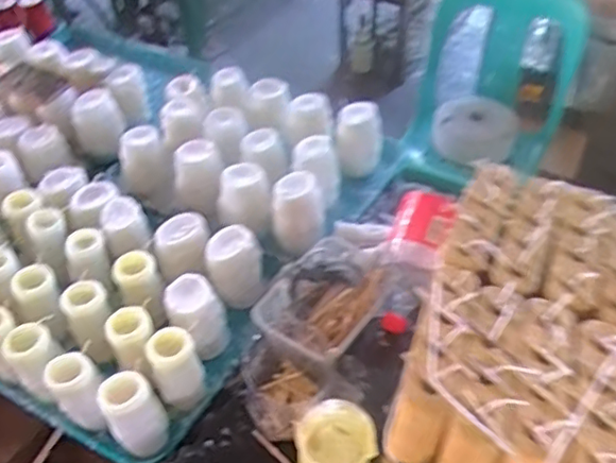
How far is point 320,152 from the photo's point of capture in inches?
37.75

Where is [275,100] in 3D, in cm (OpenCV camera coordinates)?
(-5.5, -22.2, 106.4)

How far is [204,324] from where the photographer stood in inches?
30.55

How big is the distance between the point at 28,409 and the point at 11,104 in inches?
23.24

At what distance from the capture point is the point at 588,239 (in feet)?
2.072

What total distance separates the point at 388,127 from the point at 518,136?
0.798m

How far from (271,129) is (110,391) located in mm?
498

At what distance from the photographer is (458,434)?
1.708ft

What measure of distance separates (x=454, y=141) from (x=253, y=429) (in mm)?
1113

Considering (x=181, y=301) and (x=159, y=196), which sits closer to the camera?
(x=181, y=301)

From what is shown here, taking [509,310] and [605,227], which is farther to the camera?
[605,227]

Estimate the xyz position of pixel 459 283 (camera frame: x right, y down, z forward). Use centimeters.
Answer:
(14.3, 4.9, 59.3)

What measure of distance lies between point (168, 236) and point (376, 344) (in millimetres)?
321

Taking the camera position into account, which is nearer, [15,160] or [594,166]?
[15,160]

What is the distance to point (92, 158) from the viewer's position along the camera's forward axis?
1247 millimetres

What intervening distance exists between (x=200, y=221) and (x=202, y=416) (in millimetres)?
274

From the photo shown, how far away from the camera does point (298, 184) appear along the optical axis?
91.1 cm

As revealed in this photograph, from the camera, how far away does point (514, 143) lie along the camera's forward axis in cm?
163.9

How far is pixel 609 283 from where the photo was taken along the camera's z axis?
1.967 ft

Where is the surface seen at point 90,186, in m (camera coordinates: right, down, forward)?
(-0.331, -0.069, 0.959)

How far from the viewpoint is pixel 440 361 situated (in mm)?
541

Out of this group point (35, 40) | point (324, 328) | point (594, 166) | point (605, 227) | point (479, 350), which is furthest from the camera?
point (594, 166)

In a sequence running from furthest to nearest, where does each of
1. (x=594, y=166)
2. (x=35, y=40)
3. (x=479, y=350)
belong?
(x=594, y=166) → (x=35, y=40) → (x=479, y=350)
